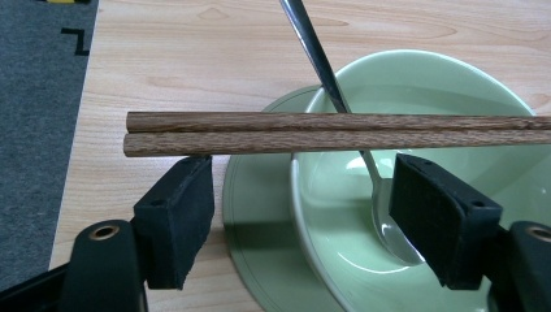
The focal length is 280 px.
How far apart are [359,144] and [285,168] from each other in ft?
0.265

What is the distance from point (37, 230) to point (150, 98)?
76.5cm

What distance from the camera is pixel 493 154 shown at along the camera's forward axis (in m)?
0.140

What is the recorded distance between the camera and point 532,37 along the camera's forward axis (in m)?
0.250

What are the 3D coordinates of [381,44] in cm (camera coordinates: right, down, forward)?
(8.2, -8.7, 21.9)

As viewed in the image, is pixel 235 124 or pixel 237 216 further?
pixel 237 216

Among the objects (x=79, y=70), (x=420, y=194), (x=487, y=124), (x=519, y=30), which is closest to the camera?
(x=420, y=194)

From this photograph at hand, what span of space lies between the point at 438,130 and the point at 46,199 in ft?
2.969

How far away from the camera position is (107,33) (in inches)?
7.24

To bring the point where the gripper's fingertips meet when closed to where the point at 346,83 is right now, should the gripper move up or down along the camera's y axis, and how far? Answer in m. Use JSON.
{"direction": "up", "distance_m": 0.039}

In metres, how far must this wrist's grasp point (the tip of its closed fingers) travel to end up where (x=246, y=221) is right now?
0.057

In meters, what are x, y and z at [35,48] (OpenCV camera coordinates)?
(-0.724, -0.325, 0.844)

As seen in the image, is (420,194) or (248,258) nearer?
(420,194)

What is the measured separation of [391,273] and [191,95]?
15.5cm

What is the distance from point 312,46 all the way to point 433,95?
0.077 m

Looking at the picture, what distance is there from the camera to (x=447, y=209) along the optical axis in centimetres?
7.1

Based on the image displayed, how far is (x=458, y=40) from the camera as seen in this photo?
23.4 cm

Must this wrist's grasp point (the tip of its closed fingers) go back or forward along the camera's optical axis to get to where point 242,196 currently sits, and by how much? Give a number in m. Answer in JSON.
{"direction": "forward", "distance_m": 0.046}

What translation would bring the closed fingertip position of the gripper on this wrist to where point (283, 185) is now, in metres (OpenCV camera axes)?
(-0.005, 0.009, 0.052)

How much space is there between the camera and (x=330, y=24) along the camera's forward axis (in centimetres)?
21.7

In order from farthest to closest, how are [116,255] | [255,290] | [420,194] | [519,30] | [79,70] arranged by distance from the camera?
[79,70]
[519,30]
[255,290]
[420,194]
[116,255]

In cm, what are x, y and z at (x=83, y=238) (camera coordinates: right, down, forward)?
(-4.3, 1.8, 6.3)

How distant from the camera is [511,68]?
234 millimetres

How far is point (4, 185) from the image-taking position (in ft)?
2.353

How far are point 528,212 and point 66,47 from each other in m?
1.119

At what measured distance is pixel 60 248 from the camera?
14.0 centimetres

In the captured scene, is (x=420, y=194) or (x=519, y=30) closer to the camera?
(x=420, y=194)
